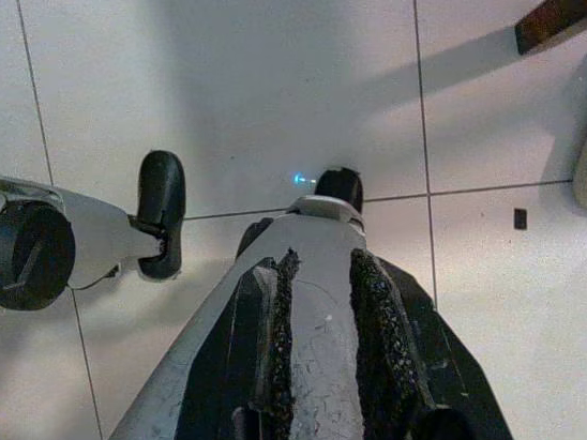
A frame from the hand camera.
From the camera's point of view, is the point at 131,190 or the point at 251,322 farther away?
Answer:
point at 131,190
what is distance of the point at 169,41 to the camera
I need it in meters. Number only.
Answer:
0.612
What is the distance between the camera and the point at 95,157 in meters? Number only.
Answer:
0.638
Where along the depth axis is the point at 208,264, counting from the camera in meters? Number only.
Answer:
0.674
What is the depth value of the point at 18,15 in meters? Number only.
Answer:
0.637
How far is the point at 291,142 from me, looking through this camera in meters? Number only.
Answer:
0.608
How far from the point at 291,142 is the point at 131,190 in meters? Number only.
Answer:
0.249
